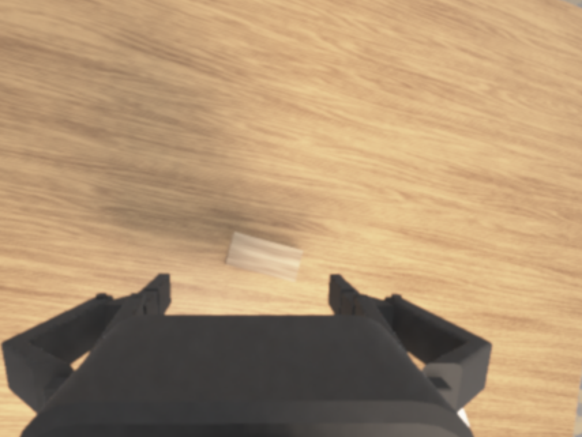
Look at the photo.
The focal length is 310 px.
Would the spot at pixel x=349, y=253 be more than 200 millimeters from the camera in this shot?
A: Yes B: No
A
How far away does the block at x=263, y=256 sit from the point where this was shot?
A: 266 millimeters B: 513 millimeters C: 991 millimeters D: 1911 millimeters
A
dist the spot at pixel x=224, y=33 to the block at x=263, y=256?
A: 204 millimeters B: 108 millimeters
A
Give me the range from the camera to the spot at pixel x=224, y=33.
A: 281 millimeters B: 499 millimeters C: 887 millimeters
A
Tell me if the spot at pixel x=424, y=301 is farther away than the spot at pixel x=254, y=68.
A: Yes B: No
A
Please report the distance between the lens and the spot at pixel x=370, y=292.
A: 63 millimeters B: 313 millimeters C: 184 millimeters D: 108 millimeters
B
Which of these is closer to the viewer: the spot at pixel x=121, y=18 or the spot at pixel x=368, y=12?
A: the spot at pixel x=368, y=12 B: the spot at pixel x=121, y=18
B
